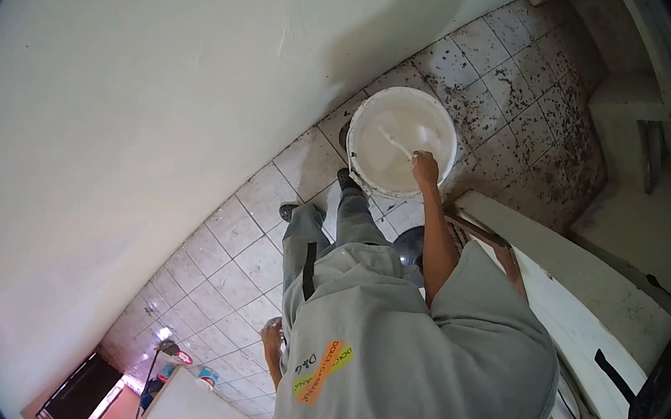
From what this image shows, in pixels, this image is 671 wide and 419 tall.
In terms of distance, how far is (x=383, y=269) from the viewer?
0.445 metres

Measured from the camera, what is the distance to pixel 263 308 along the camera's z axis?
5.231 ft

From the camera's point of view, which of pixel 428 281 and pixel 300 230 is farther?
pixel 300 230

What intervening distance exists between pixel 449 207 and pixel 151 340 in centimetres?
325.8

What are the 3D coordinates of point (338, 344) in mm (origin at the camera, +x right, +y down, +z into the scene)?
(5, 159, 266)

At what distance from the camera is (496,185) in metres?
1.247

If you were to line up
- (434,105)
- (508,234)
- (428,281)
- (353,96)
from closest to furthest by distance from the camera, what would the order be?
(428,281) < (434,105) < (508,234) < (353,96)

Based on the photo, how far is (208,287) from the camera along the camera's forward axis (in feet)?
5.277

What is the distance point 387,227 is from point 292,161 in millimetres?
621

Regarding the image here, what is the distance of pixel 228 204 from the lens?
140.4cm

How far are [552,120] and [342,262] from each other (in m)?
1.546

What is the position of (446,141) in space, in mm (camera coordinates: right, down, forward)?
(306, -186, 631)

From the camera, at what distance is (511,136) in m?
1.150

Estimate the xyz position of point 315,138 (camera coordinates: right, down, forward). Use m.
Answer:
(-0.101, -0.364, 1.256)

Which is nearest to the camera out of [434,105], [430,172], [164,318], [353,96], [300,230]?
[430,172]

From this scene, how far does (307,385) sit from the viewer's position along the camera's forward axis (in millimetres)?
232

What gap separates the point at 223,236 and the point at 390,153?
46.38 inches

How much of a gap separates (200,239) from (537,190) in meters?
2.198

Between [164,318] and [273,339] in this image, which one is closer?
[273,339]

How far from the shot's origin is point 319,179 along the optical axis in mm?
1297

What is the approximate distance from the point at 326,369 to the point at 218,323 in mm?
1872

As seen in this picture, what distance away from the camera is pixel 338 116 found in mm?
1219

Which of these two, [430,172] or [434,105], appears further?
[434,105]
